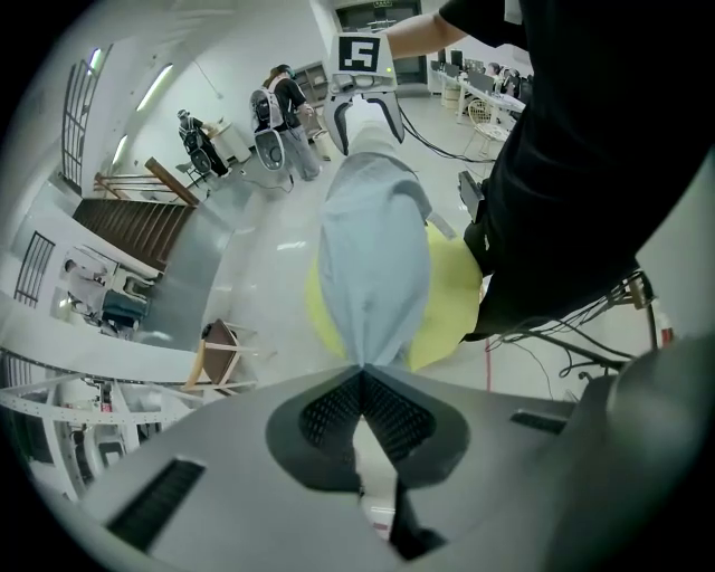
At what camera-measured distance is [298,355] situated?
1.262m

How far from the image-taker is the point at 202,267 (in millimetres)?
1537

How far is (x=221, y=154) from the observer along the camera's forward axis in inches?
94.42

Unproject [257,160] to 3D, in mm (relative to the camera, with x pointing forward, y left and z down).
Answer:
(2408, 1855, -2274)

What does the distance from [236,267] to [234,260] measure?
3.10 inches

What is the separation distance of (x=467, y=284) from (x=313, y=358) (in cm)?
117.6

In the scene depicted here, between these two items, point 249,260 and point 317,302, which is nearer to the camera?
point 317,302

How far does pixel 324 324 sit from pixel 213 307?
1.564 metres

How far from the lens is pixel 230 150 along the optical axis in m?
2.264

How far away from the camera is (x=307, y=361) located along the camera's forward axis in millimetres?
1233

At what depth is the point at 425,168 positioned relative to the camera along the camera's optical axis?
5.740 ft

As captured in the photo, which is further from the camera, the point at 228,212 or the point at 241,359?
the point at 228,212

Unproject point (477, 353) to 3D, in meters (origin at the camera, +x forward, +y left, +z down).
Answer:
(1.015, -0.848, 0.497)

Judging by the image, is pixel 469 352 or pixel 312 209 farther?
pixel 312 209

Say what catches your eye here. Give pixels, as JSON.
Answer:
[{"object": "blue pillowcase", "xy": [373, 268]}]

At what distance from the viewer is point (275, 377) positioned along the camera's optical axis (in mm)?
1229

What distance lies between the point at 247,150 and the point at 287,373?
389.1 cm

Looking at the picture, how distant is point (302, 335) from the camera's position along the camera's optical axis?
4.319 ft
